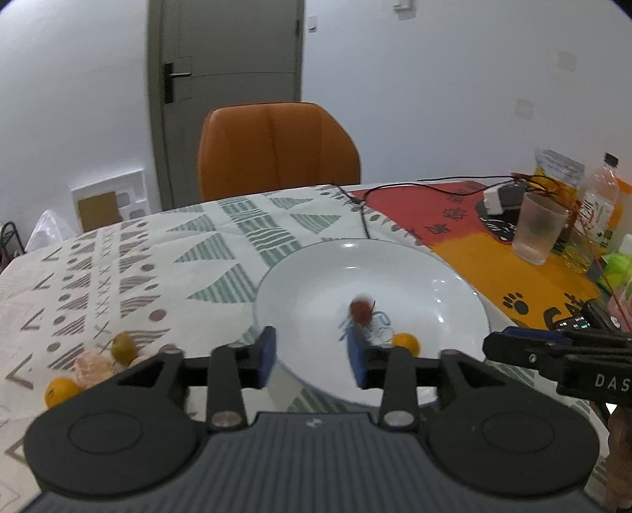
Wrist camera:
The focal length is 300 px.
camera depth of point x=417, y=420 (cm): 5.8
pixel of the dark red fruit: x=362, y=310
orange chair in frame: yep
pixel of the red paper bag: red paper bag not visible
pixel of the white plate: x=435, y=276
